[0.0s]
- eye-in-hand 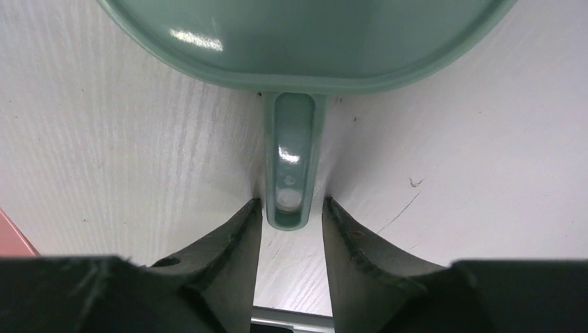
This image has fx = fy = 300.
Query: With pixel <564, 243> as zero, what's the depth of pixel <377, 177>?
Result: -3.7 cm
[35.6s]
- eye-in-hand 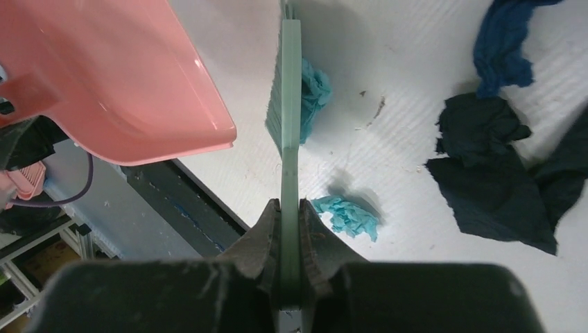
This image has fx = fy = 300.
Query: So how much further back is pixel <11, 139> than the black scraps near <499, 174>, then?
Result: 3.7 cm
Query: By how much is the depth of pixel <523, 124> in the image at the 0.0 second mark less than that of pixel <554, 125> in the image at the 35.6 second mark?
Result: 5.3 cm
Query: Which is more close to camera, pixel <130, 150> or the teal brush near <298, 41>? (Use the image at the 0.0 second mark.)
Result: the teal brush near <298, 41>
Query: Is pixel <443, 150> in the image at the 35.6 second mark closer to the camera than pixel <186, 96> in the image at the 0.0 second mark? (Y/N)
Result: N
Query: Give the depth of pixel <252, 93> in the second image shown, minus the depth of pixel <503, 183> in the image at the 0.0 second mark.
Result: 13.7 cm
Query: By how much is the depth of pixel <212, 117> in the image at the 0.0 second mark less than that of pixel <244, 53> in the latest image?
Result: 14.4 cm
